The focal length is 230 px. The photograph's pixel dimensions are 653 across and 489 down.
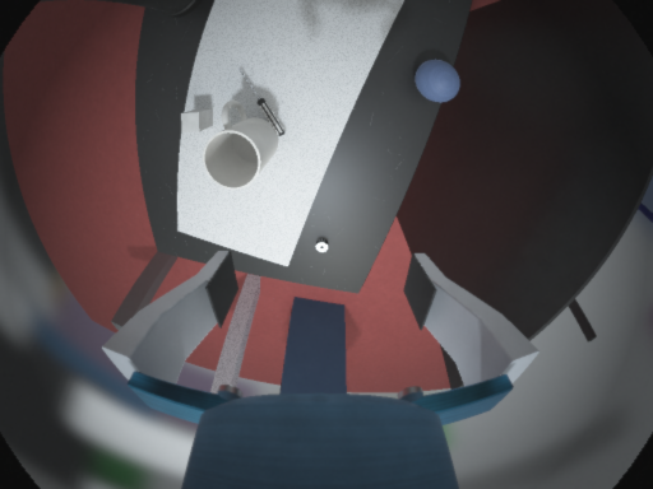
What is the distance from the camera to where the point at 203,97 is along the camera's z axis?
300 millimetres

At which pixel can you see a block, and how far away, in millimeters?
[197,120], 283 millimeters

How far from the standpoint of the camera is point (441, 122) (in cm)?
68.1

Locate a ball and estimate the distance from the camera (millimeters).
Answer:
(438,80), 231 millimeters

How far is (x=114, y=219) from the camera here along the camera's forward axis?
157.9 centimetres

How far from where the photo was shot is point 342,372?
5.238ft

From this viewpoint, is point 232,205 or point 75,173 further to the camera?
point 75,173

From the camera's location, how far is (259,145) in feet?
0.885

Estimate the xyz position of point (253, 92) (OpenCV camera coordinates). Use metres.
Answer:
(-0.115, -0.240, 0.302)

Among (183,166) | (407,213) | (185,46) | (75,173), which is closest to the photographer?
(185,46)

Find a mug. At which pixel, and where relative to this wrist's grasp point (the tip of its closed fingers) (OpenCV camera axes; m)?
(236, 152), offset (-0.153, -0.173, 0.253)

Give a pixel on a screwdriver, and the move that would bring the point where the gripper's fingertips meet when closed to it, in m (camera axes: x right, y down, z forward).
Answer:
[267,111], offset (-0.089, -0.218, 0.203)

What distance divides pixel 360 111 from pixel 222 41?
255 millimetres

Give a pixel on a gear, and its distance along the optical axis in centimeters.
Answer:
(322,245), 47.1 centimeters

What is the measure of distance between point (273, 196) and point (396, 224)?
50.70 inches

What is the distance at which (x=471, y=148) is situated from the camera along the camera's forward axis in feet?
1.695

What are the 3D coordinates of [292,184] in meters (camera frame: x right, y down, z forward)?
(-0.060, -0.108, 0.405)

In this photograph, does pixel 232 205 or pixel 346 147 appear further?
pixel 232 205

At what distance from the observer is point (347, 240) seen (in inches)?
18.89

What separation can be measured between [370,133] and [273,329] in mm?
2499

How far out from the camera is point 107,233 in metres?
1.686

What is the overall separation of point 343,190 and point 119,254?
8.946 feet
